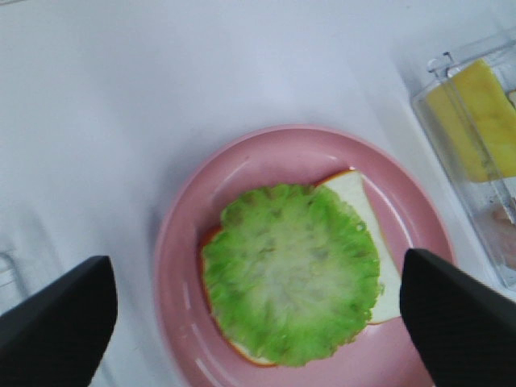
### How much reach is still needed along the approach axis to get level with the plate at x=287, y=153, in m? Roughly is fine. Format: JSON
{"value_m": 0.17}

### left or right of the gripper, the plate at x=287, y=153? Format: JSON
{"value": "right"}

